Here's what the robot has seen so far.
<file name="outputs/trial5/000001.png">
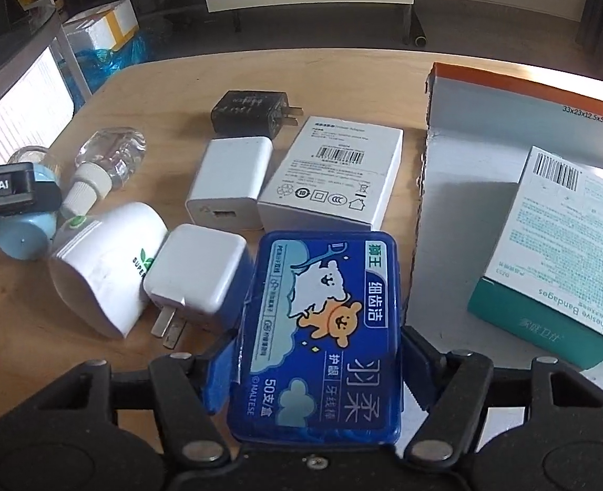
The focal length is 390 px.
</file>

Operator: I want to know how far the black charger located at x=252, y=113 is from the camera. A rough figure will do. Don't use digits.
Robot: Twenty-four centimetres
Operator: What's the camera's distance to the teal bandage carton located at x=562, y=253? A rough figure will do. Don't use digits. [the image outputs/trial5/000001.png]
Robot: Fourteen centimetres
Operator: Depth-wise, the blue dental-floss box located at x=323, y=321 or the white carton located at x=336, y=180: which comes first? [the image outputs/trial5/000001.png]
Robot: The blue dental-floss box
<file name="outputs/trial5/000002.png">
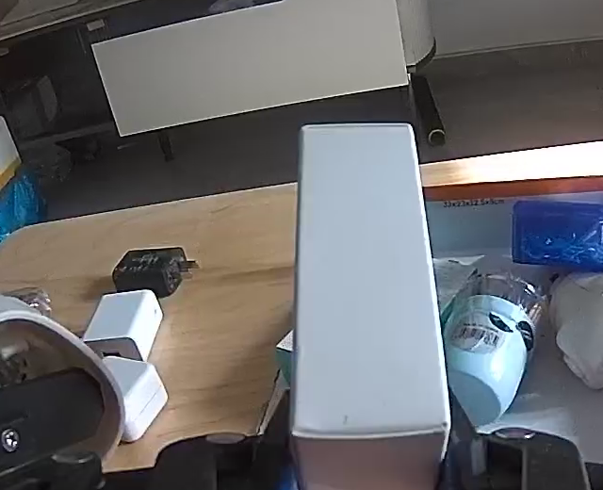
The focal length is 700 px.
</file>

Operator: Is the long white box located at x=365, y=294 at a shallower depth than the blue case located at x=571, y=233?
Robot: Yes
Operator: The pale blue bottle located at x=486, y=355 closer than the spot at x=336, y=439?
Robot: No
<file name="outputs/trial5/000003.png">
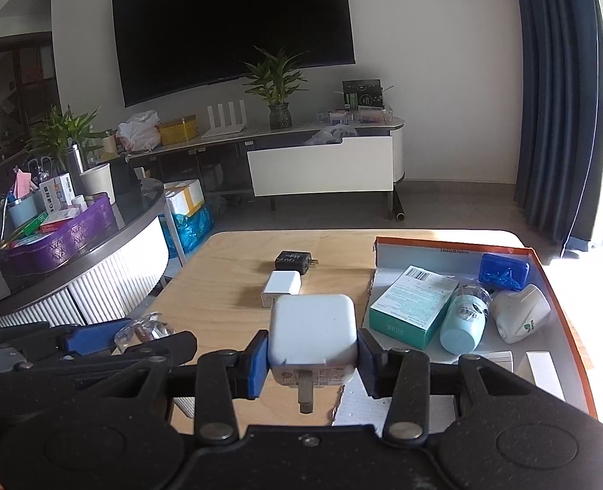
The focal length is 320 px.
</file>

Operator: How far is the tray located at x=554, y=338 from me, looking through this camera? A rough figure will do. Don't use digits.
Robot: Twenty-five centimetres
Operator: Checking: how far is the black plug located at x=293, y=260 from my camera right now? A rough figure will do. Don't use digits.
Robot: Forty-six centimetres
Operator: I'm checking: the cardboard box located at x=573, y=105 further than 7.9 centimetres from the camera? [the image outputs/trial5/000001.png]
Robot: Yes
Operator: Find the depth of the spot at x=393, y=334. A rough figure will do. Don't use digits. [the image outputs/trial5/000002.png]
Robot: Ten centimetres
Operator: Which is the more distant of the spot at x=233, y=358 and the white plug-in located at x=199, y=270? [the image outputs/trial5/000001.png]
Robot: The white plug-in located at x=199, y=270
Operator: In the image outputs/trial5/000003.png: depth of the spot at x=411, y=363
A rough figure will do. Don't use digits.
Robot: Eight centimetres
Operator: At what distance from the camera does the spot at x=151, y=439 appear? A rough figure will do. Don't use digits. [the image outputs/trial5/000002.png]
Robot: Thirty-seven centimetres
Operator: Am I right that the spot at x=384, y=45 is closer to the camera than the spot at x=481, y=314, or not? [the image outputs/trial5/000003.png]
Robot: No
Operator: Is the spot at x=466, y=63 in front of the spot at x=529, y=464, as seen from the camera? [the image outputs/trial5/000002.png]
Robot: No
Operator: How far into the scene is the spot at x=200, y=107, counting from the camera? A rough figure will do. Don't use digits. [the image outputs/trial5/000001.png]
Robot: Thirty centimetres
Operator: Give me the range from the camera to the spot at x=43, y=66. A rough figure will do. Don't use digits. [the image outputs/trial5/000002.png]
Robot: One hundred sixty-three centimetres
